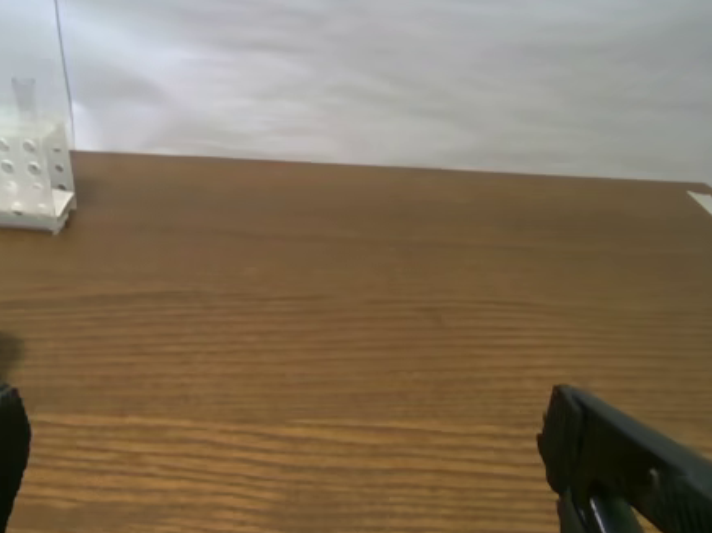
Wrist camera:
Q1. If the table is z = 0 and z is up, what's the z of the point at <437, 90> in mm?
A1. 93 millimeters

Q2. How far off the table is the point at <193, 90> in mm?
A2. 76 millimeters

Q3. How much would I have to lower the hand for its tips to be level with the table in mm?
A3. 174 millimeters

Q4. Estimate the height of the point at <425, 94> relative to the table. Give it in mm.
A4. 88 millimeters

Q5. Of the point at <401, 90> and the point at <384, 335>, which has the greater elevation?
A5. the point at <401, 90>

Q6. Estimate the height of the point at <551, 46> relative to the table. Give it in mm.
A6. 150 millimeters

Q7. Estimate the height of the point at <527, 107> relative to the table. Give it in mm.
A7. 82 millimeters

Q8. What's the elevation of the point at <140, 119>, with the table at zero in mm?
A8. 41 millimeters

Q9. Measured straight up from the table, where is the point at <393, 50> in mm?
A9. 134 millimeters

